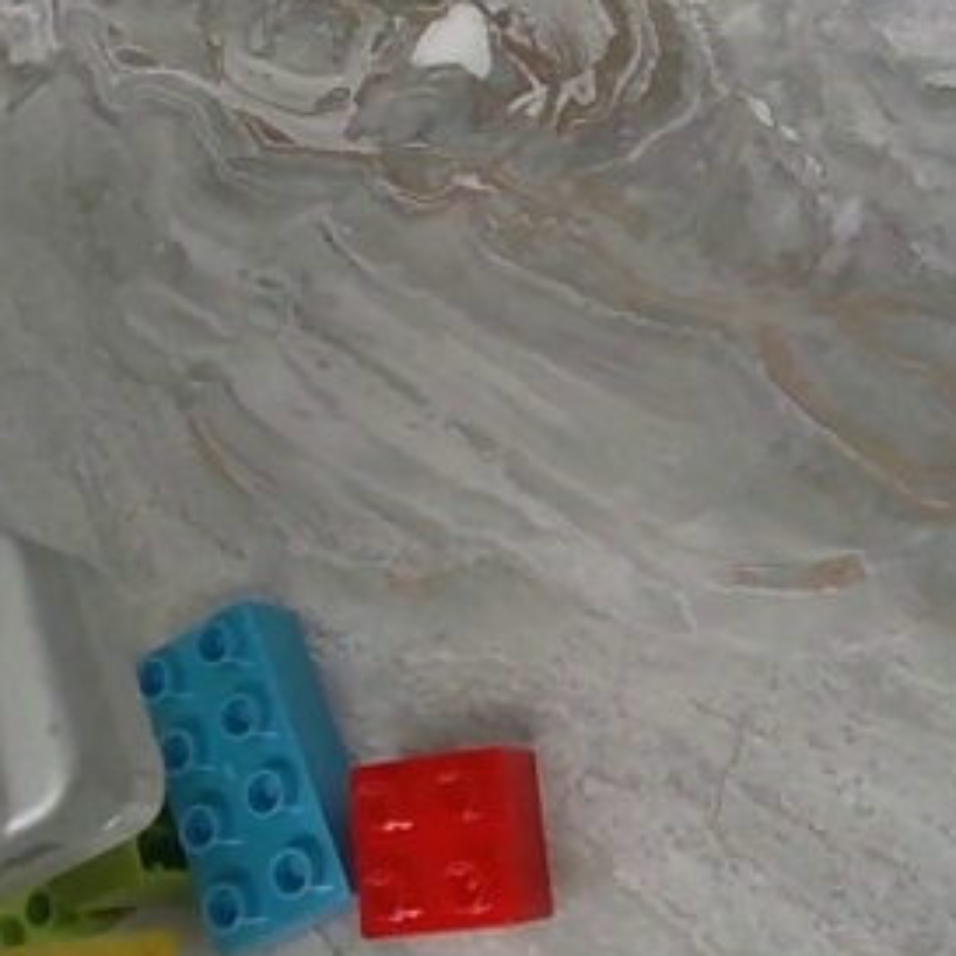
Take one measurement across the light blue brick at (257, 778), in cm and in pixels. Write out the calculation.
Actual size ≈ 6.3 cm
Opposite edges: (210, 621), (303, 929)
Size in pixels = √((303 - 210)² + (929 - 621)²) = 322 px
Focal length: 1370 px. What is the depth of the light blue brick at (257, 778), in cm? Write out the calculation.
Distance = focal length × actual size / size in pixels = 1370 × 6.3 / 322 = 26.8 cm
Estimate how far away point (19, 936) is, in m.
0.284
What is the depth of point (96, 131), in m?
0.362
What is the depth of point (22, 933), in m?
0.281
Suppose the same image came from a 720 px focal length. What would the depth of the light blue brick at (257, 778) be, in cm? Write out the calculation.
Distance = focal length × actual size / size in pixels = 720 × 6.3 / 322 = 14.1 cm
